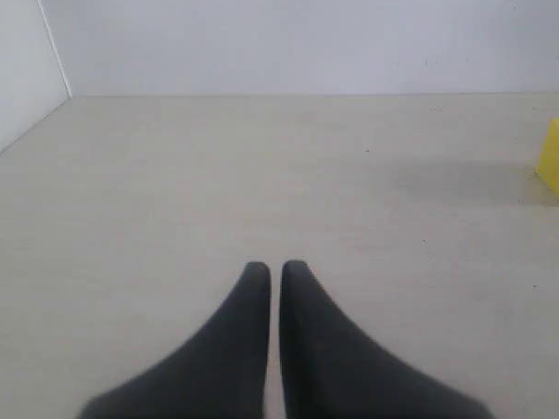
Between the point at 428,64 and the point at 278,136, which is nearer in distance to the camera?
the point at 278,136

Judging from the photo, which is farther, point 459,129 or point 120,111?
point 120,111

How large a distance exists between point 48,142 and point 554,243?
0.588m

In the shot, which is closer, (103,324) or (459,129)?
(103,324)

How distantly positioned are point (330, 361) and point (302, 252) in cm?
32.3

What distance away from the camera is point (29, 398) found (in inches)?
11.79

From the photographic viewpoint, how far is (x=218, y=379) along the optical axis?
0.063m

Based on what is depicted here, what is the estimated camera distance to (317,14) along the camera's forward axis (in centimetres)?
60.3

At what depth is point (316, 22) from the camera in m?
0.609

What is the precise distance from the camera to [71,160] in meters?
0.559

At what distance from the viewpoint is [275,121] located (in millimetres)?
611

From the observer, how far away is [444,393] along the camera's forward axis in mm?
61

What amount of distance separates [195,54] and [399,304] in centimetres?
48.5

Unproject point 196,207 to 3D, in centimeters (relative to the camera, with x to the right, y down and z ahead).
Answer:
(-8.3, -0.2, 46.0)

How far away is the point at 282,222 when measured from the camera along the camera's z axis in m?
0.430

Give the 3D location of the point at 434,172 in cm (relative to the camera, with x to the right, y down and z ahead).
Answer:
(16.4, -3.9, 48.3)

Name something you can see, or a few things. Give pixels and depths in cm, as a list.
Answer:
- white side panel (10, 72): 60.5 cm

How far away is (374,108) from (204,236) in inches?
12.91
